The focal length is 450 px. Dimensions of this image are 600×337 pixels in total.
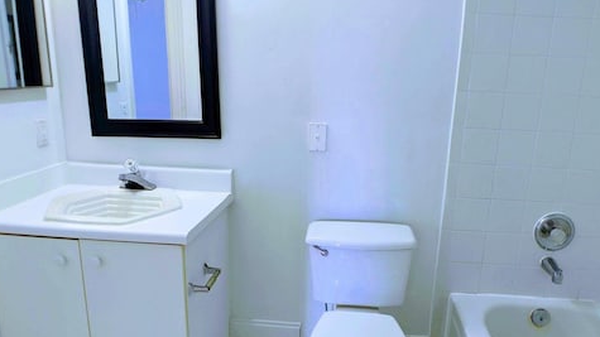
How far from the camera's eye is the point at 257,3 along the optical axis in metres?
1.82

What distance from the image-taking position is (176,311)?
1572 millimetres

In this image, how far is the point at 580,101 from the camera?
172 cm

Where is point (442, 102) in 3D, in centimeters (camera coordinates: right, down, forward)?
(57, -26, 180)

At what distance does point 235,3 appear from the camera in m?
1.83

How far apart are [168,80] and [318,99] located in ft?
2.08

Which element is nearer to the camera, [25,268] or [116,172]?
[25,268]

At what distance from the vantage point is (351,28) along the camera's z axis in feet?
5.86

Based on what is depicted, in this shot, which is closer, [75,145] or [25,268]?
[25,268]

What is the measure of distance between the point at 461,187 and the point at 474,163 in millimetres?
110

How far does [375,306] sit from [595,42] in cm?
131

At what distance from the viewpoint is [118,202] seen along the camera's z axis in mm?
1922

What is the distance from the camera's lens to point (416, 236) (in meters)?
1.93

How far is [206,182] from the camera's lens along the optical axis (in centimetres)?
198

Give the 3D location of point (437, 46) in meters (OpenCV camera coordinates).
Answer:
(0.54, -0.48, 1.76)

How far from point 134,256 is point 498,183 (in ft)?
4.67

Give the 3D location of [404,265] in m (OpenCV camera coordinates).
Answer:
(0.42, 0.39, 1.77)

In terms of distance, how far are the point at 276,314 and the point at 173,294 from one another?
27.2 inches

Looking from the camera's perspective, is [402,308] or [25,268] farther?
[402,308]

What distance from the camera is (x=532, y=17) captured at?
66.2 inches

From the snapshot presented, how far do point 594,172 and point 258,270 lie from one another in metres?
1.47
